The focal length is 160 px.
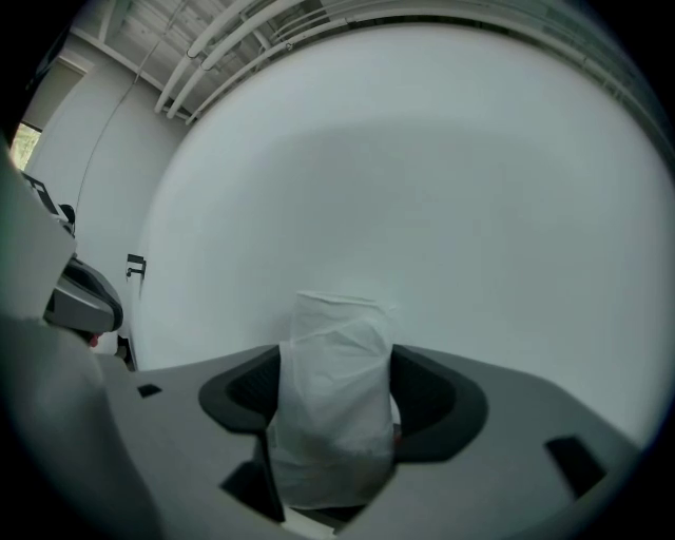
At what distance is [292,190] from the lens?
175 millimetres

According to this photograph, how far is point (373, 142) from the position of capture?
14.8 centimetres

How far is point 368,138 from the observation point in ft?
0.499

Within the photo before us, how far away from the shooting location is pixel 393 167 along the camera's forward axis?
0.136m

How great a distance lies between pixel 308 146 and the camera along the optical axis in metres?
0.183

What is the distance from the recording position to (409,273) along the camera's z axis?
11.7 cm

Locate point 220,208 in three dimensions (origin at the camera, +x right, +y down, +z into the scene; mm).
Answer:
(-208, -107, 235)

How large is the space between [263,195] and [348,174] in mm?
121

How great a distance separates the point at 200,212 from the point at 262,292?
0.916 ft

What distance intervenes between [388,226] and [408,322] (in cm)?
7.9

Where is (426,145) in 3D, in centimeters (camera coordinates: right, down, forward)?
(9.1, -12.7, 12.7)

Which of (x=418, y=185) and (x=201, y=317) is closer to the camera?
(x=418, y=185)

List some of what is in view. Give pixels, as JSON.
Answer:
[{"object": "toilet paper roll", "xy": [334, 338]}]

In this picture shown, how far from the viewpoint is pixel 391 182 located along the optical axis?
0.134 metres

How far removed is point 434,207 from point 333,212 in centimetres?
9.1

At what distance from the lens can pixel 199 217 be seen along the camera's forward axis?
0.876 ft

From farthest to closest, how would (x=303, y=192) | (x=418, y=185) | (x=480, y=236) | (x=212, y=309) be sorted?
(x=212, y=309), (x=303, y=192), (x=418, y=185), (x=480, y=236)

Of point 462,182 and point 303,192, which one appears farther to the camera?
point 303,192
